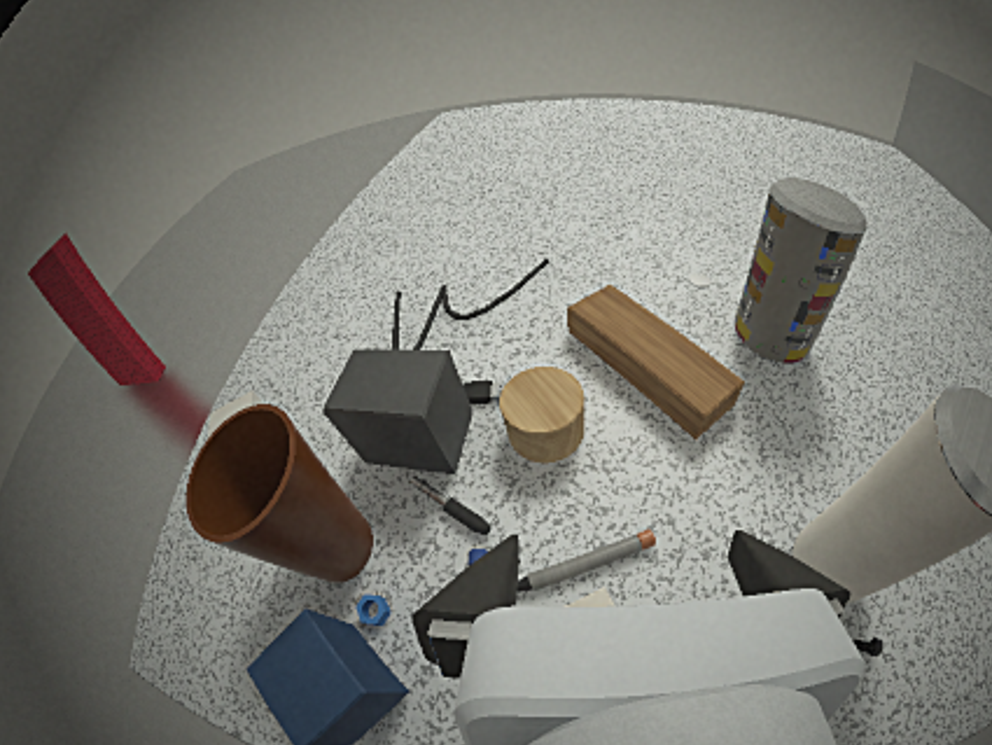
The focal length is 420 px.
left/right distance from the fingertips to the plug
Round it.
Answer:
Left 8 cm
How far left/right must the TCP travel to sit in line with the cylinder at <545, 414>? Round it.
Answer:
Left 3 cm
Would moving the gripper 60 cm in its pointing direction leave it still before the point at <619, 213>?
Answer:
No
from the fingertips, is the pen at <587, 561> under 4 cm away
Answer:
No
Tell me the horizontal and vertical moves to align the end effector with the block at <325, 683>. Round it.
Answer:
Left 12 cm, down 6 cm
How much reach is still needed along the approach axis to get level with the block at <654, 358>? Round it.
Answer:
13 cm
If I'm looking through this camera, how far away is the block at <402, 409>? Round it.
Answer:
20 cm
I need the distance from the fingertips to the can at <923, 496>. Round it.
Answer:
11 cm
